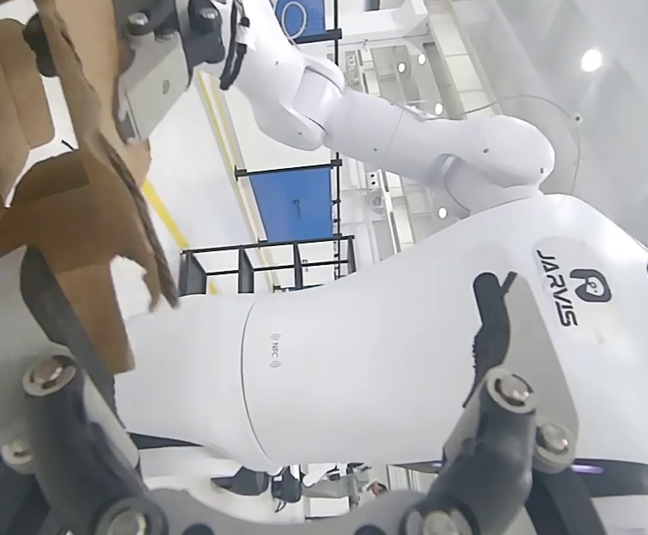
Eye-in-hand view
Camera distance of the spot at pixel (350, 39) (millimetres)? Leave out the unit. Answer: 5855
Camera distance of the spot at pixel (83, 379) (millimetres)? Leave out the unit. Answer: 78
Camera distance of the spot at pixel (235, 465) (millimetres)? Leave out the unit. Answer: 511
